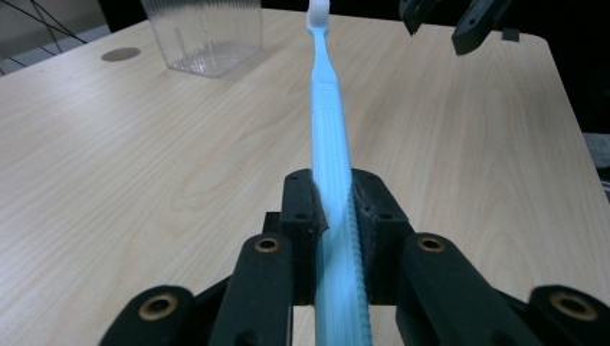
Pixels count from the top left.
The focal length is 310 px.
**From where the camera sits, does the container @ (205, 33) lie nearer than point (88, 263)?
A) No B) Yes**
A

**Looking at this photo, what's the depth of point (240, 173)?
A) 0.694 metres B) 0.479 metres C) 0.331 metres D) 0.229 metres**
D

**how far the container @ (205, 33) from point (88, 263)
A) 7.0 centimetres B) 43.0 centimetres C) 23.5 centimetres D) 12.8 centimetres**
C

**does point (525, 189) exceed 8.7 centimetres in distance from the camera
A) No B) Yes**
B

